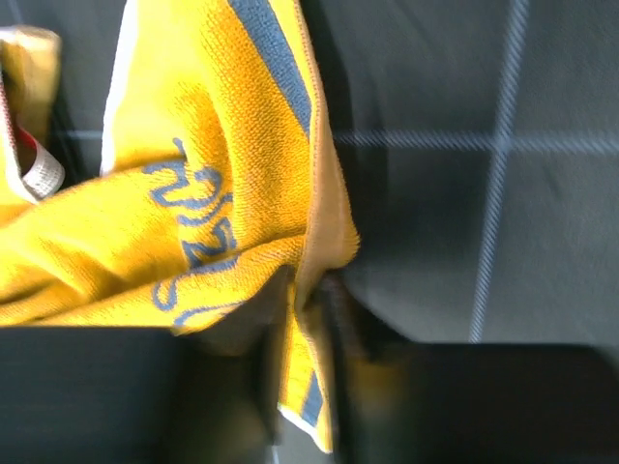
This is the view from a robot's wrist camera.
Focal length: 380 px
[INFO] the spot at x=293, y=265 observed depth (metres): 0.140
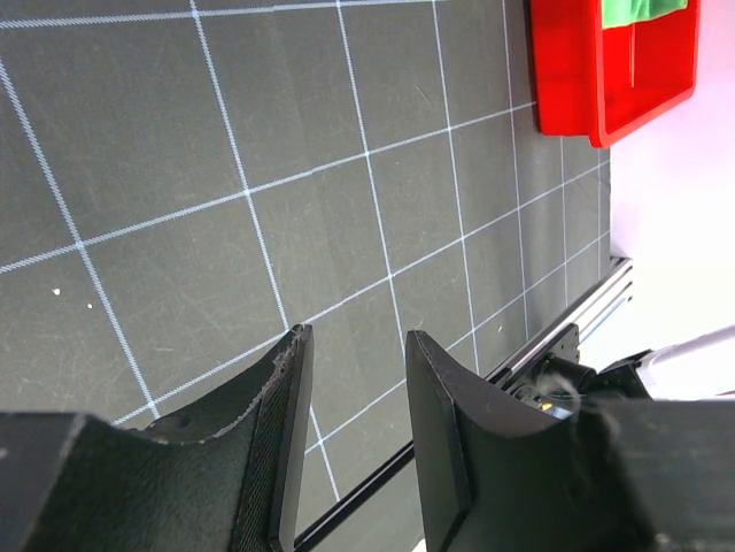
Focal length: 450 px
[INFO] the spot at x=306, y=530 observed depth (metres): 0.391
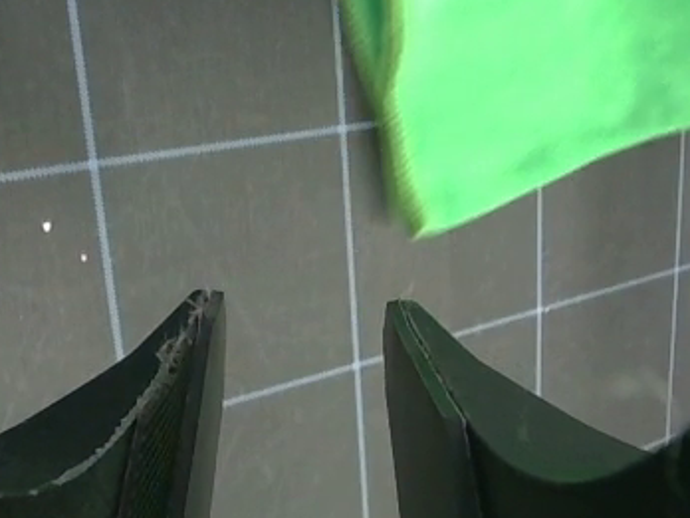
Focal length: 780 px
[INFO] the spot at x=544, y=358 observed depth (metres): 0.419
